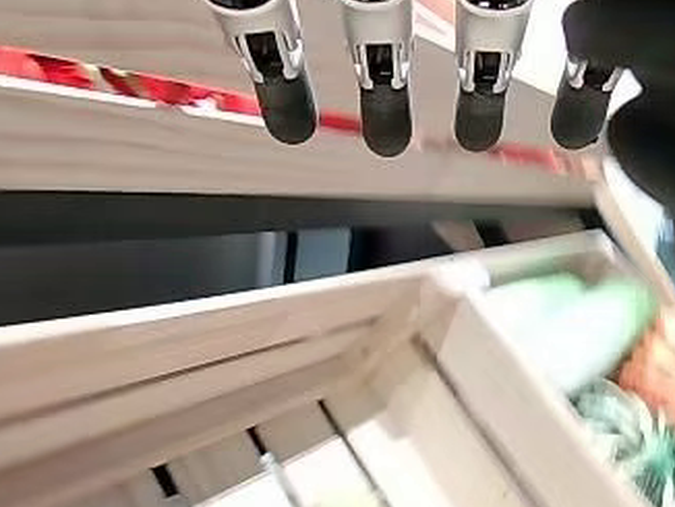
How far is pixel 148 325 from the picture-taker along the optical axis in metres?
0.306

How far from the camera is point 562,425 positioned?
467 mm

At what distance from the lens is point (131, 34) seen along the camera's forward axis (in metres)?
0.273

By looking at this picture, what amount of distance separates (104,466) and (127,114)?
0.654 feet

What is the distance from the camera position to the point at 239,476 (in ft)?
1.396

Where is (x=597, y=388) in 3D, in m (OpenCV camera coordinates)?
(0.247, 0.129, 0.586)

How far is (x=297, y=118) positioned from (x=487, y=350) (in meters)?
0.385

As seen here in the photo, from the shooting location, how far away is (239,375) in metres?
0.425

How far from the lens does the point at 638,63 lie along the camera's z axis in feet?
0.218

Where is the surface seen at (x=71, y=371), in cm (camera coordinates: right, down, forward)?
(-11.4, 5.2, 30.1)

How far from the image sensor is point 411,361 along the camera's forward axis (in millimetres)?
550

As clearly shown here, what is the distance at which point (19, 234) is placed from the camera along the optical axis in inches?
11.61

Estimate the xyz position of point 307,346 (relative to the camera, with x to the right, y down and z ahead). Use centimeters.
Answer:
(-2.0, 6.5, 45.0)

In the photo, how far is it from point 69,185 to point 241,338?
0.402 ft

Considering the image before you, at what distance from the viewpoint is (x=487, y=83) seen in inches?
6.20

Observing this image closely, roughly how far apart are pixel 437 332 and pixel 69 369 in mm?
305
